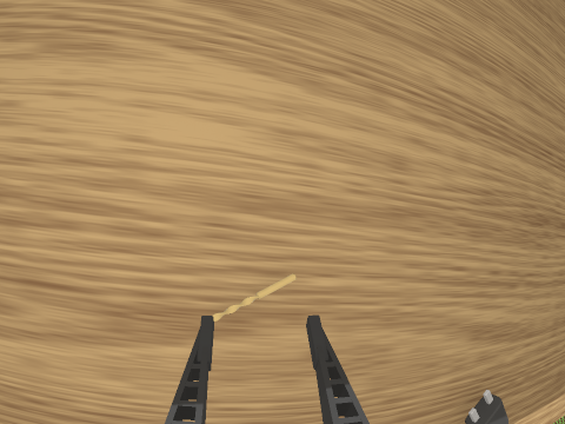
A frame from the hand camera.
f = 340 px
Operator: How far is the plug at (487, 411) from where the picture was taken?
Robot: Roughly 23.9 centimeters
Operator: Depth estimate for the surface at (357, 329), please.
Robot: Roughly 21.7 centimeters
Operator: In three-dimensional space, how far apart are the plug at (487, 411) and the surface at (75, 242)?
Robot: Roughly 36.0 centimeters
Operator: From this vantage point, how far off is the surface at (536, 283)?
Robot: Roughly 29.4 centimeters
